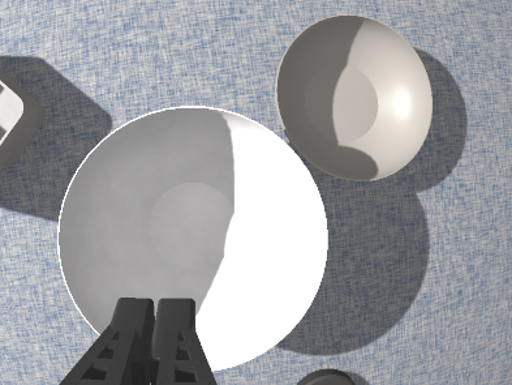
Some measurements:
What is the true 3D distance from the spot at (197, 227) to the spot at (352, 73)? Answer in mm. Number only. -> 248
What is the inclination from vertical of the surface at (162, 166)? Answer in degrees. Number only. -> 45
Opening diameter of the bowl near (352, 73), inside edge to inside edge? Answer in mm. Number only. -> 171
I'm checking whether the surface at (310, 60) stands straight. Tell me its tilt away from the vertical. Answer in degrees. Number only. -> 57
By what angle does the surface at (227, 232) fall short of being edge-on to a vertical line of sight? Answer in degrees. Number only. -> 90
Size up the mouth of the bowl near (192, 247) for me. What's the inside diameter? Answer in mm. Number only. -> 229
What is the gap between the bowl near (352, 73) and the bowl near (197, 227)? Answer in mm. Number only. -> 27
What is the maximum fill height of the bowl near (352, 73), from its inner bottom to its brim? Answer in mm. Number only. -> 54
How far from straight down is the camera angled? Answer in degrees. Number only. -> 9
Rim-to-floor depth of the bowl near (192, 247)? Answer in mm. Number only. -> 115
